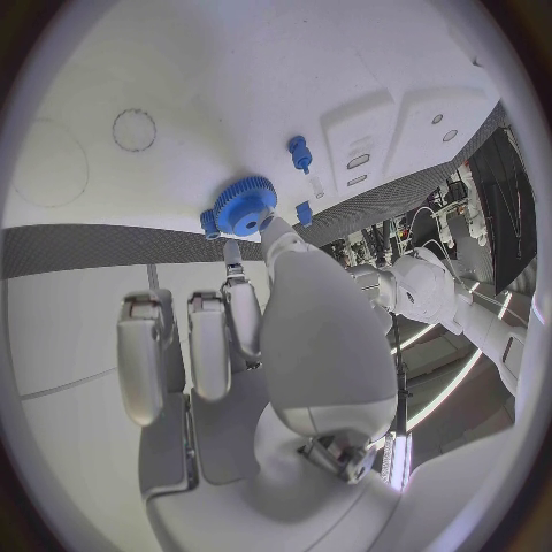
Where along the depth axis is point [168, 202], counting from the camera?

Approximately 0.107 m.

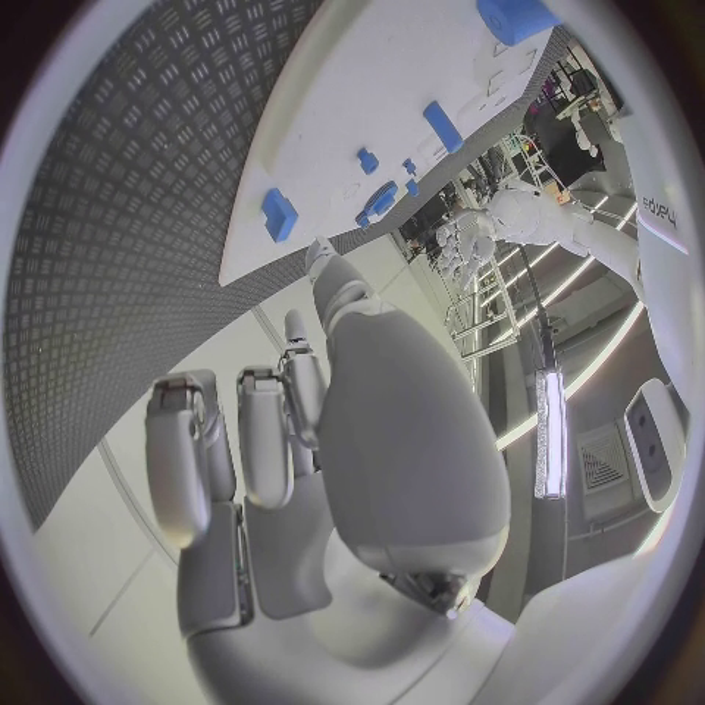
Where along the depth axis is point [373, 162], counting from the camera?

Approximately 0.124 m.

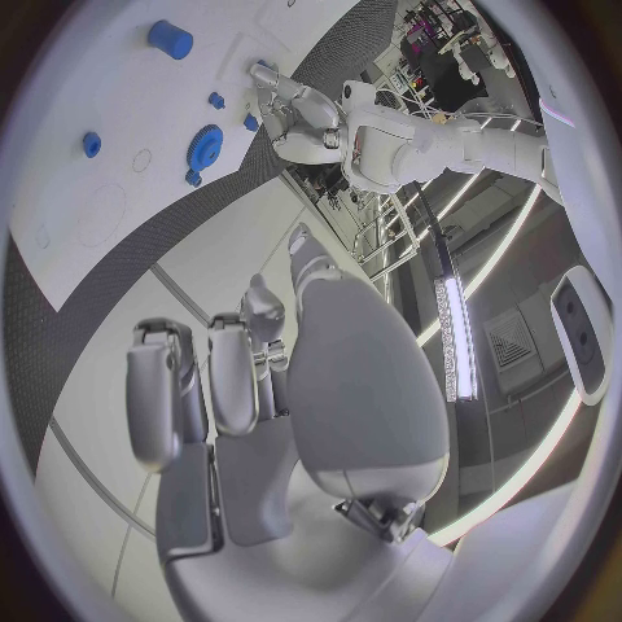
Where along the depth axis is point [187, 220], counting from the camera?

Approximately 0.307 m.

